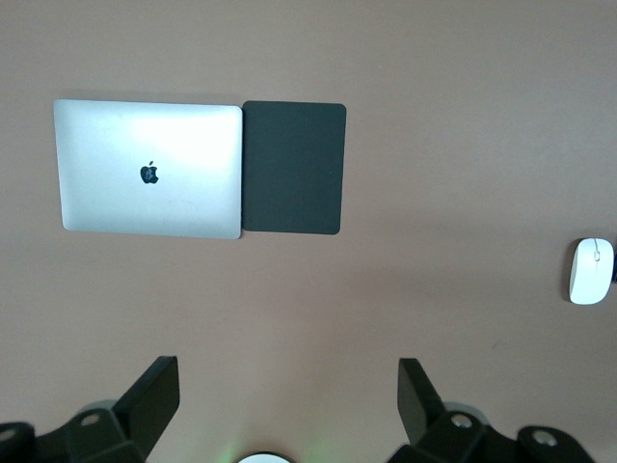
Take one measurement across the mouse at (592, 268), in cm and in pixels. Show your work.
True size: about 11.0 cm
Edges: (587, 303), (597, 239)
Apparent size = sqrt((597 - 587)^2 + (303 - 239)^2) = 65 px
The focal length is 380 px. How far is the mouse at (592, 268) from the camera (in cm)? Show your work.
Distance from the camera = focal length * true size / apparent size = 380 * 11.0 / 65 = 64.3 cm
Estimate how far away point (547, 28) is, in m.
0.555
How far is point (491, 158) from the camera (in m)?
0.591
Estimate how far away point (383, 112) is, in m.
0.583
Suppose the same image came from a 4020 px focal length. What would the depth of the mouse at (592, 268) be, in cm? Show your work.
Distance from the camera = focal length * true size / apparent size = 4020 * 11.0 / 65 = 680.3 cm
